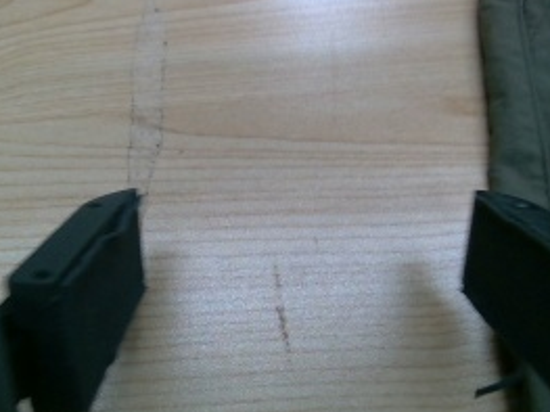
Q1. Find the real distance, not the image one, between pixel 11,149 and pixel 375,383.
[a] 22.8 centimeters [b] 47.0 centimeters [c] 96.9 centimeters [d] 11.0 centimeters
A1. d

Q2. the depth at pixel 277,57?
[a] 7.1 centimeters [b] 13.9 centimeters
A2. b

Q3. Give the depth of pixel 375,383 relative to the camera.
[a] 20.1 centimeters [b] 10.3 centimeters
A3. b

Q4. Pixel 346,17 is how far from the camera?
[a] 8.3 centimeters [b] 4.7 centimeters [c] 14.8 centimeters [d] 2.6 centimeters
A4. c

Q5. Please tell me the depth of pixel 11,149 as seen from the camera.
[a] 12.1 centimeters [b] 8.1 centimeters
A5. a

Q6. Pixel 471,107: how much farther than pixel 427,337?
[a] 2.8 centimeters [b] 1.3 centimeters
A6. a

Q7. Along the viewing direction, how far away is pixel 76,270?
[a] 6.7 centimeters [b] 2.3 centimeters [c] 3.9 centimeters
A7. a

